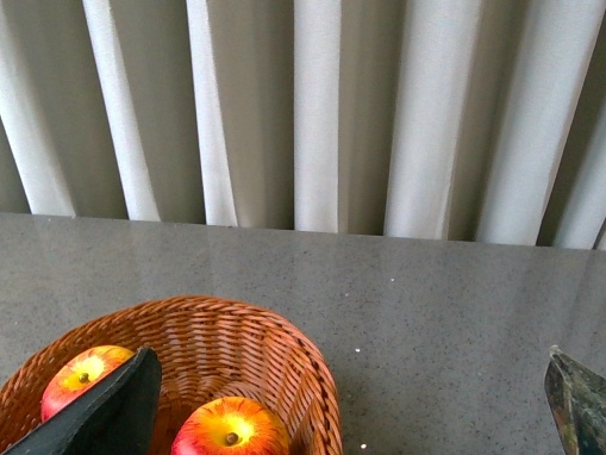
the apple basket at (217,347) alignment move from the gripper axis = left by 8 centimeters, down by 20 centimeters
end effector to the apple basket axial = 24 centimeters
